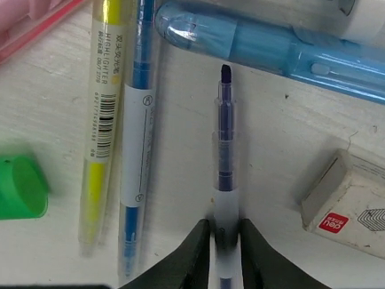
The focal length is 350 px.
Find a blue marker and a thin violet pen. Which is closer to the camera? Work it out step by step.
Blue marker: at (310, 46), depth ≈ 9.0 cm
Thin violet pen: at (223, 135), depth ≈ 12.2 cm
Depths: 9.0 < 12.2
Closer to the camera: blue marker
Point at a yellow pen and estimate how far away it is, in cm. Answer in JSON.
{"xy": [102, 91], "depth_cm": 11.3}
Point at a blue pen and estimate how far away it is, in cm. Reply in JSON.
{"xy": [137, 117], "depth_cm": 11.9}
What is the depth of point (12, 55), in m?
0.110
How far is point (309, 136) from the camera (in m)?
0.126
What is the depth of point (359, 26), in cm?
8.5
